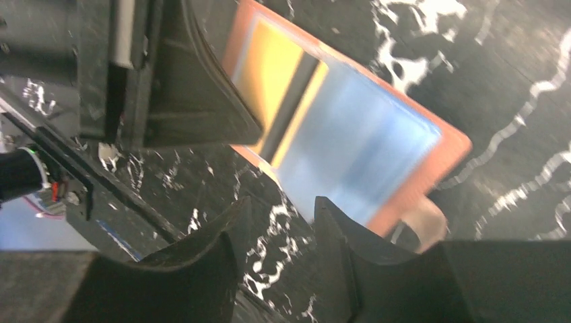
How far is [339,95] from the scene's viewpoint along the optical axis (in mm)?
172

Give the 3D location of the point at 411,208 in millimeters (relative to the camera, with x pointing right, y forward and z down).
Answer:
(76, 177, 27)

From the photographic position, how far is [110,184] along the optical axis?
351 millimetres

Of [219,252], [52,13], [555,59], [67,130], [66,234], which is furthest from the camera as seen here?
[66,234]

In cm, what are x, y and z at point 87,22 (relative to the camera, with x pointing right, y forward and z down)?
(-7.3, 10.5, -5.2)

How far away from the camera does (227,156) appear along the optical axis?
0.244m

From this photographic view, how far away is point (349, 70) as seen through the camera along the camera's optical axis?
0.544 ft

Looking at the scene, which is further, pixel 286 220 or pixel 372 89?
pixel 286 220

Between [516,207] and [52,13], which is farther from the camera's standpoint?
[516,207]

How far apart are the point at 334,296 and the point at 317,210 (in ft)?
0.138

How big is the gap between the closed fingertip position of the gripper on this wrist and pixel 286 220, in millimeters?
92

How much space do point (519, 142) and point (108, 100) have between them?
198 mm

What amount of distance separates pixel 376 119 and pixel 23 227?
690mm

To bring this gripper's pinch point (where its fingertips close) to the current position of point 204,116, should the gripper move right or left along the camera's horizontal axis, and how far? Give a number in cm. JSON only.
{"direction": "left", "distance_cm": 4.6}

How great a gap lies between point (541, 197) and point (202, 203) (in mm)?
251

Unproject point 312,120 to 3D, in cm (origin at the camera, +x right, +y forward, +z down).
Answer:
(1.7, 18.5, -2.8)

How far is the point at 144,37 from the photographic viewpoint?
119 millimetres

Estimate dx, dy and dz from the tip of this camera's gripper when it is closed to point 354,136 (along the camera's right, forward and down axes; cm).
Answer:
(4.3, 2.7, -3.6)

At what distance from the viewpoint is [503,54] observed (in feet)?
0.455

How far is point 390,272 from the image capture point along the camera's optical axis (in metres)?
0.044

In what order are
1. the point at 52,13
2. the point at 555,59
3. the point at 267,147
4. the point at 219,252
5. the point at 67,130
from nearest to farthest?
the point at 219,252
the point at 52,13
the point at 555,59
the point at 267,147
the point at 67,130

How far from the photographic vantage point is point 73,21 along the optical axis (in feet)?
0.373

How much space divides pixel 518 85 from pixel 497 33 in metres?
0.027

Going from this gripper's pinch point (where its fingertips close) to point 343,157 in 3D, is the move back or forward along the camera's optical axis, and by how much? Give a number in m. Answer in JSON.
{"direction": "forward", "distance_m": 0.034}

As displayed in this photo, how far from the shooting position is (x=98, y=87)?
121mm

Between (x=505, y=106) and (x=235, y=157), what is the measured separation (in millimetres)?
181

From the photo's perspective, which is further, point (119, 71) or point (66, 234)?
point (66, 234)
